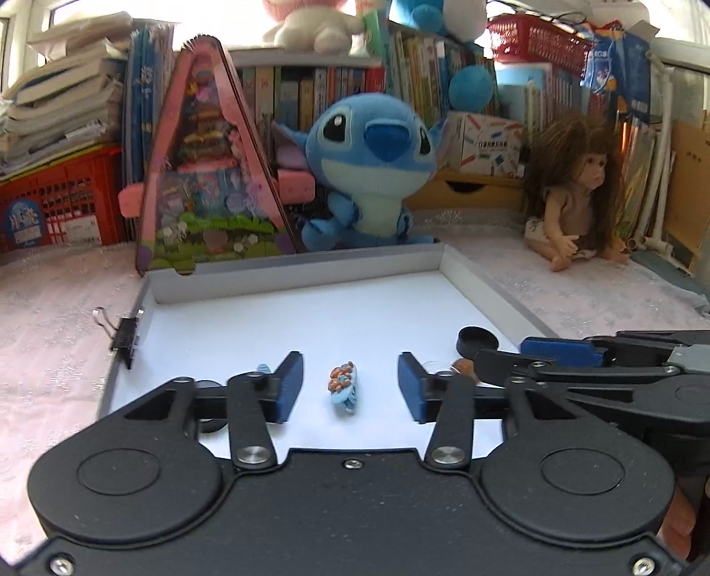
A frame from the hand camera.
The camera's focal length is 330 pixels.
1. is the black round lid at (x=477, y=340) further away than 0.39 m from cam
Nope.
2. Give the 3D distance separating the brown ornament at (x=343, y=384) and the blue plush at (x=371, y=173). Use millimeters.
219 mm.
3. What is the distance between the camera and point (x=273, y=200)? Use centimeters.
32.5 cm.
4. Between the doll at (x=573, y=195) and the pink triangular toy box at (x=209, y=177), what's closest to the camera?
The pink triangular toy box.
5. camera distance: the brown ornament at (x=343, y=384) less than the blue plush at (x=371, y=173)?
Yep.
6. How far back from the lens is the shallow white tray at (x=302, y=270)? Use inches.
12.0 in.
